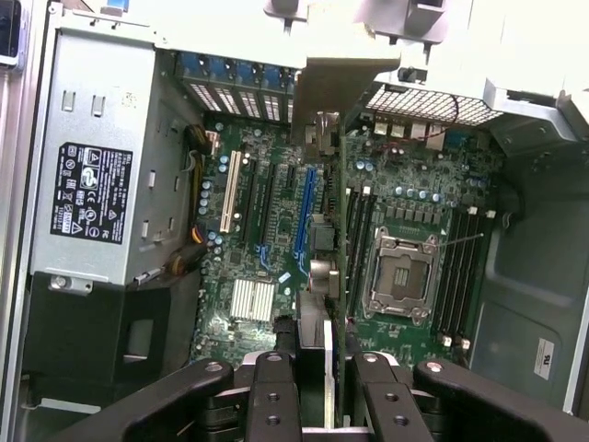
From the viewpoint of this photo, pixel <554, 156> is 12.0in away.
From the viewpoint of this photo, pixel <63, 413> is 10.8in away.
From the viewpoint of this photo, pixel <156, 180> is 11.2in away.
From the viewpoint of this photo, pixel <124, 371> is 10.3in away.
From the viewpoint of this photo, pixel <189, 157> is 13.9in away.
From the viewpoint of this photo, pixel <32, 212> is 9.6in away.
